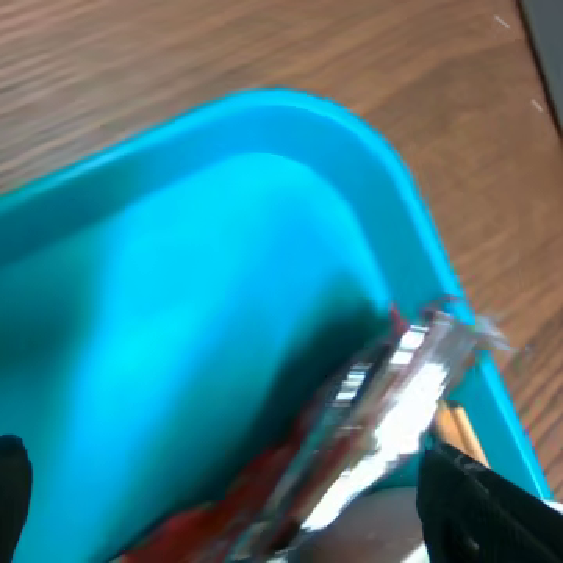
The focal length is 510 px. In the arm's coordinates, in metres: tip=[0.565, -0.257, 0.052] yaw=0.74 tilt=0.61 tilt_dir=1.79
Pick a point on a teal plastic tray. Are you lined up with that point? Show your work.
Teal plastic tray: at (111, 319)
Where the gripper would land if lowered straight down: (163, 413)
Gap right in the picture ≈ -0.015 m
Gap up in the picture ≈ 0.026 m
Picture right, in the arm's axes = (cos(yaw), sin(yaw)) = (cos(0.74), sin(0.74)) = (0.738, 0.674)
Picture up, in the arm's axes = (-sin(yaw), cos(yaw)) = (-0.674, 0.738)
Move = gap right × picture right + gap up × picture up = -0.015 × (0.738, 0.674) + 0.026 × (-0.674, 0.738) = (-0.029, 0.009) m
Target = tip + move = (0.565, -0.257) + (-0.029, 0.009) = (0.536, -0.248) m
Length of the move = √((-0.029)² + 0.009²) = 0.030 m
Lined up (within 0.02 m)? 0.030 ≥ 0.02, so no
